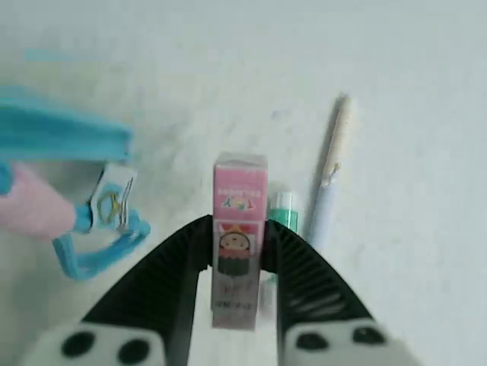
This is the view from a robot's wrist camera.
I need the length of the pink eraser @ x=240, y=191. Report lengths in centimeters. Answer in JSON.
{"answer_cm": 6.9}

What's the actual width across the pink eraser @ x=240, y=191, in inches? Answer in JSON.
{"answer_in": 0.7}

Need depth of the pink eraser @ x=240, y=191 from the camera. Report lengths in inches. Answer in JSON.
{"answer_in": 4.8}

